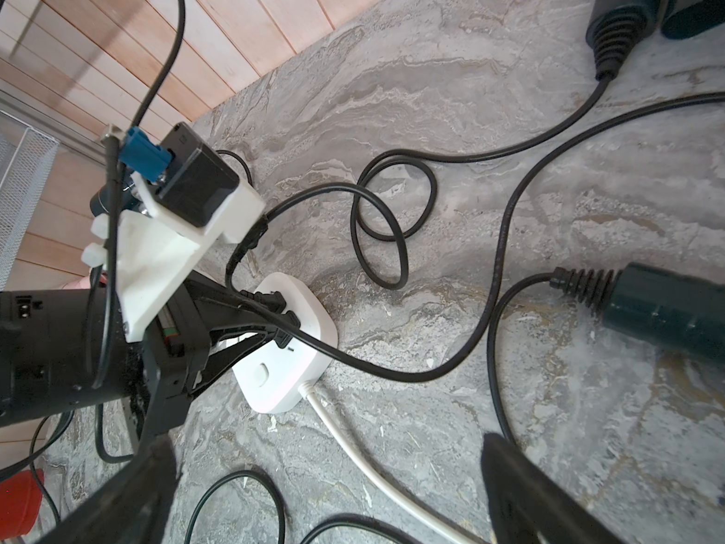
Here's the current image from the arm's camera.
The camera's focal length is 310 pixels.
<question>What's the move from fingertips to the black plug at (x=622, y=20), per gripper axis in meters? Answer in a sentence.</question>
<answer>Go 0.17m right, 0.13m up and 0.17m forward.</answer>
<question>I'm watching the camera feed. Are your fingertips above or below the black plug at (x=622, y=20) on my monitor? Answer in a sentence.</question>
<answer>In the picture, the fingertips are below the black plug at (x=622, y=20).</answer>
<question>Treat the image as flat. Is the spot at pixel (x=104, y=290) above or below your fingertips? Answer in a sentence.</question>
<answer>The spot at pixel (x=104, y=290) appears above the fingertips in the image.</answer>
